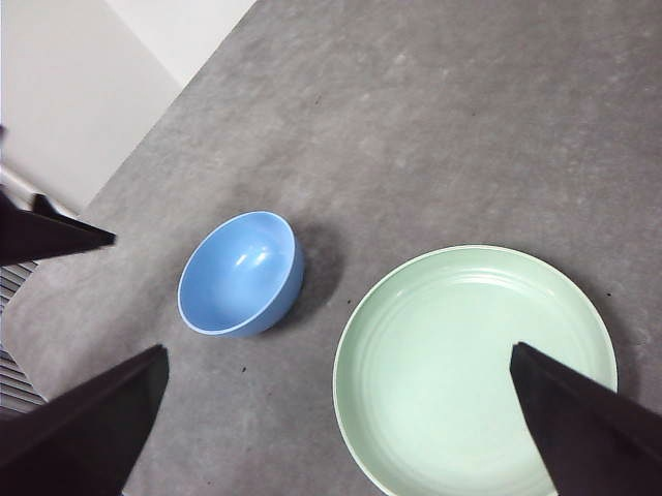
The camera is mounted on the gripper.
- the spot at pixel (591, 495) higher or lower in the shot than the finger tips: Lower.
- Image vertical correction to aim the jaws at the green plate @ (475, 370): Down.
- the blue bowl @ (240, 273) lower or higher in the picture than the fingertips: Higher.
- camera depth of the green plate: 351 millimetres.
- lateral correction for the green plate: Right.
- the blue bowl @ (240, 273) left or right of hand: Left.
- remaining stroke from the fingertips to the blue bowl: 360 millimetres.
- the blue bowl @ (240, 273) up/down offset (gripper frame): Down 139 millimetres.
